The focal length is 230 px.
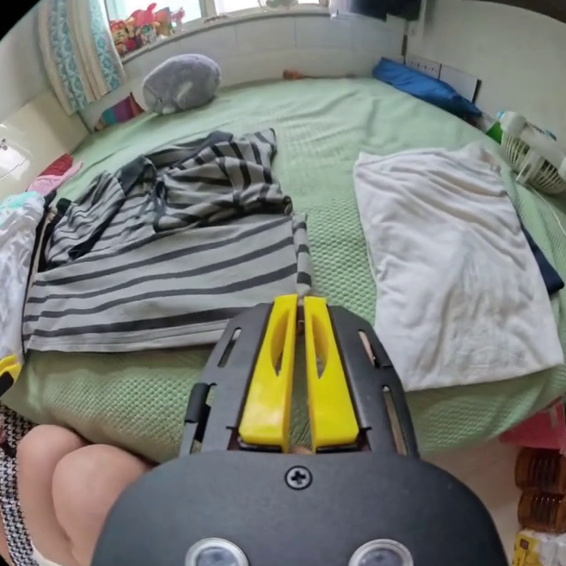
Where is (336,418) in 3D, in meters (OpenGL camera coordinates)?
(0.016, -0.041, -0.059)

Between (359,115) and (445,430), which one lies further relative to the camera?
(359,115)

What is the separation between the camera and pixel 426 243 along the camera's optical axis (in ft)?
0.686

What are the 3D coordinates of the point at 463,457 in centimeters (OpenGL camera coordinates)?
(20.1, -19.4, -15.1)

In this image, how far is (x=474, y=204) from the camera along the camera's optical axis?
0.221 m

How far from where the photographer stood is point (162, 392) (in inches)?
7.37

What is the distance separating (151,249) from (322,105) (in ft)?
2.093

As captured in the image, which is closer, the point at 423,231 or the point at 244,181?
the point at 423,231

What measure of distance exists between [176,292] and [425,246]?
26.5 centimetres

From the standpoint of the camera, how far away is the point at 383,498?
1.28 inches

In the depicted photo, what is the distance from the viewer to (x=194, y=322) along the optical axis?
0.209m

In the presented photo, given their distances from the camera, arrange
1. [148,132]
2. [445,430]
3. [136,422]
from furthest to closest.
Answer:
[148,132] > [136,422] > [445,430]

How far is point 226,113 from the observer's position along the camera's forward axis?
66.7cm

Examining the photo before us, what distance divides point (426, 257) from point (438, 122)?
0.600 metres

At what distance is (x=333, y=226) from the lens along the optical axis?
0.261m

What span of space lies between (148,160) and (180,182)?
0.428 ft

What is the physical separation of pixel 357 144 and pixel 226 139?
26.4 cm

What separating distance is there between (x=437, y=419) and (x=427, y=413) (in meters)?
0.015

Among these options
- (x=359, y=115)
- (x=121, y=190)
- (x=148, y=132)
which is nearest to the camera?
(x=121, y=190)

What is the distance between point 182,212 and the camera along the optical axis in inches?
11.18

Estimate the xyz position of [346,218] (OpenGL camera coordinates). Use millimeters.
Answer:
(77, 80, -266)

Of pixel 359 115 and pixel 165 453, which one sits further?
pixel 359 115

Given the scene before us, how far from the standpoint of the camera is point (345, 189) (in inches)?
11.58
